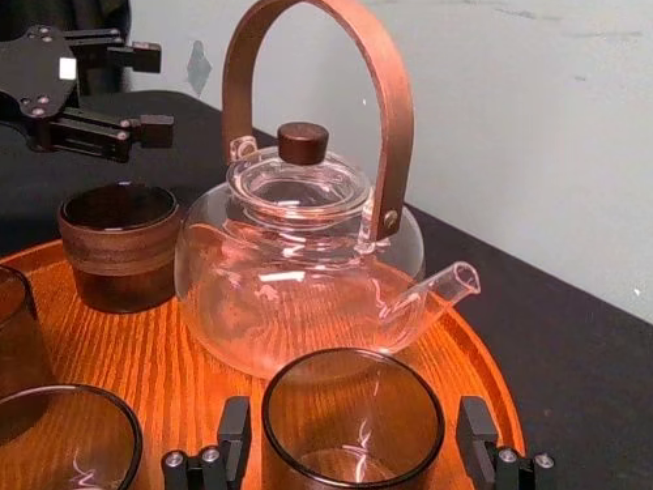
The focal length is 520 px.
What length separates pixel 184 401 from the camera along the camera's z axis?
10.33 inches

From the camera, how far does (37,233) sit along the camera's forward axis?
0.411m

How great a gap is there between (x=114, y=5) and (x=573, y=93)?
813 mm

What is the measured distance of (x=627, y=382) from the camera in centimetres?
29.4

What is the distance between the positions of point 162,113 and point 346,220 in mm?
554

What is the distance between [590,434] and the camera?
0.258 m

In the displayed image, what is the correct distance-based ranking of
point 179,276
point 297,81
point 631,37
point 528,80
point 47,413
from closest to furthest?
point 47,413
point 179,276
point 631,37
point 528,80
point 297,81

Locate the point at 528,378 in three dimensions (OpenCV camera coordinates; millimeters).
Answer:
(117, 77, 293)

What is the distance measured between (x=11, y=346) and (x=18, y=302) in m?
0.040

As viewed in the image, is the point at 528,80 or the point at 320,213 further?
the point at 528,80

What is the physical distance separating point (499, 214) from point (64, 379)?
1.117ft

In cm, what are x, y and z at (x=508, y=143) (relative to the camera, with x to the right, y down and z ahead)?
(14.5, -8.1, 40.8)

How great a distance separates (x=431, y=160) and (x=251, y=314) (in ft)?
0.917

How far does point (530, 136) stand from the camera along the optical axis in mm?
392

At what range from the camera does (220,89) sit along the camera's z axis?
0.745 metres

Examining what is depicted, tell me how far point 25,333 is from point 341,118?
401mm

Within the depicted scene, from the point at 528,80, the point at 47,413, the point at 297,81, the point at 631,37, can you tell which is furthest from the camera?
the point at 297,81

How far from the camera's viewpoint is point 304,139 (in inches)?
10.27

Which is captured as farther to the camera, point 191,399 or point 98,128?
point 98,128

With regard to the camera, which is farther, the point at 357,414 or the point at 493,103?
the point at 493,103

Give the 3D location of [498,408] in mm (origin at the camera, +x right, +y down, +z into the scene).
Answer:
(88, 83, 258)

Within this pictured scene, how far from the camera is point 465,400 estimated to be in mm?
170

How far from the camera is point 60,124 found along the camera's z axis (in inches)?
11.14
